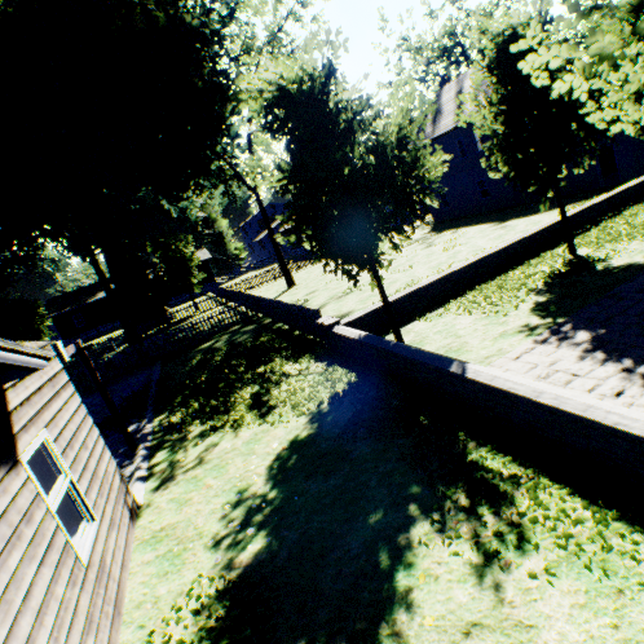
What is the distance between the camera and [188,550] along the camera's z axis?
6588mm

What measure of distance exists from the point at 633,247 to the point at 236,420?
12205 millimetres

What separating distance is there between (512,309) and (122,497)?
9628mm

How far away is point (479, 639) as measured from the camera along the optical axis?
3.71m

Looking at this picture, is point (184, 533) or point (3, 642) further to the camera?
point (184, 533)

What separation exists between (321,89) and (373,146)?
1.85 meters

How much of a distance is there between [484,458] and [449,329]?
5.67 meters

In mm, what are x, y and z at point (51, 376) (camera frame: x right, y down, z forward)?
(-4359, 868, 7100)

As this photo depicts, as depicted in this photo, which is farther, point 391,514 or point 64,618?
point 391,514

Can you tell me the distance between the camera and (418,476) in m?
6.02

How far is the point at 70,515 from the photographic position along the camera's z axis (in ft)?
26.3

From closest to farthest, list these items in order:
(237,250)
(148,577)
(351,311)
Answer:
(148,577) → (351,311) → (237,250)

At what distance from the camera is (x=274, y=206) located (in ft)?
258

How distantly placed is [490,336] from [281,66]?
7953 mm

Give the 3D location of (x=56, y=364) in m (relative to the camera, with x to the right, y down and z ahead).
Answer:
(-4.58, 0.71, 7.60)

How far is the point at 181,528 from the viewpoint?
721cm

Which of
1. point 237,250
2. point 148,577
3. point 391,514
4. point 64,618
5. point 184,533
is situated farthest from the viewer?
point 237,250

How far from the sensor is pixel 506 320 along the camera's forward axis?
33.0 ft

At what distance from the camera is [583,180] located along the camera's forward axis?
77.2 ft

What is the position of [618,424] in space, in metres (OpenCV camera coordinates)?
(3.18, 1.09, 4.26)

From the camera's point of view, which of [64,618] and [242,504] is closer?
[64,618]

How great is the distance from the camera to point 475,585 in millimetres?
4176

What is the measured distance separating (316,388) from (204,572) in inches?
201
